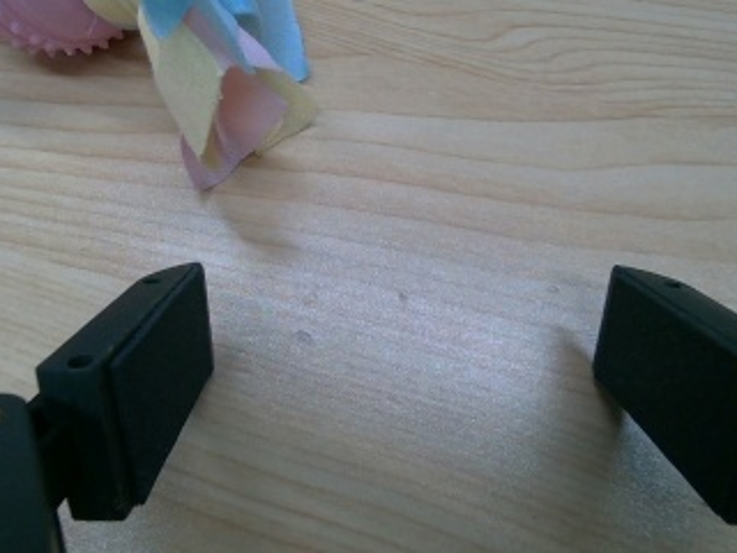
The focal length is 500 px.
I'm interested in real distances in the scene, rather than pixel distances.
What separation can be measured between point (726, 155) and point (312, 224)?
0.106m

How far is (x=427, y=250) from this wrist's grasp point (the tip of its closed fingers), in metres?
0.014

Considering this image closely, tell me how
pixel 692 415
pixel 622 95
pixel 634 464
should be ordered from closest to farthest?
pixel 692 415, pixel 634 464, pixel 622 95

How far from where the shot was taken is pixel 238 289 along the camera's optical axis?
10.8 centimetres

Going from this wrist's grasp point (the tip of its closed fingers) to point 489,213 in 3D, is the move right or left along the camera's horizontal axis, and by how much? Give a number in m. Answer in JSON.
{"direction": "right", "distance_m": 0.021}

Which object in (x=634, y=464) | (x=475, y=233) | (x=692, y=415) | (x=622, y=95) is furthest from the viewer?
(x=622, y=95)

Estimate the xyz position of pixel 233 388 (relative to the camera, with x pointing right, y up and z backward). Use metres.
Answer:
(-0.026, -0.022, -0.098)

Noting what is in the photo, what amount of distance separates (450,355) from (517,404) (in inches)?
0.62

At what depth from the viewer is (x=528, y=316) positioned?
0.346 feet

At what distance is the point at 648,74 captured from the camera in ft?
0.460

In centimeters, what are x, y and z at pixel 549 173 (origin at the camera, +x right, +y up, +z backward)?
(4.4, 2.5, -12.3)

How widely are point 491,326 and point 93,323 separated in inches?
2.88

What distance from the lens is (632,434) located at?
9.5 centimetres

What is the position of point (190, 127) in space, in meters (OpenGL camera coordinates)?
(-0.037, 0.031, -0.103)

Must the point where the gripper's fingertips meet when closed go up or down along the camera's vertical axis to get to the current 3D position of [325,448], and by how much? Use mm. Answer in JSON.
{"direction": "down", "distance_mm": 25}

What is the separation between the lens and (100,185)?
12.0 cm

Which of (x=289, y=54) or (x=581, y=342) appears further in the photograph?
(x=289, y=54)

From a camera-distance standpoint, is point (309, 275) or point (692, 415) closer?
point (692, 415)

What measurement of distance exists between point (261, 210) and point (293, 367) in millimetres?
39

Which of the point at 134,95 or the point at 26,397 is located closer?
the point at 26,397

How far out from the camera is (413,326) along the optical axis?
0.342ft

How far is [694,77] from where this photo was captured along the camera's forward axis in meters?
0.140

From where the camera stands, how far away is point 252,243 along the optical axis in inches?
4.45

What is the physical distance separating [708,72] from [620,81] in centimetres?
2.6

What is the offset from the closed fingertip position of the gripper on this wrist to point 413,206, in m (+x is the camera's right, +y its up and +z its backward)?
(0.003, 0.023, -0.006)

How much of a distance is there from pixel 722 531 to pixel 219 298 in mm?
103

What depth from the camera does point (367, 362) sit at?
0.330 feet
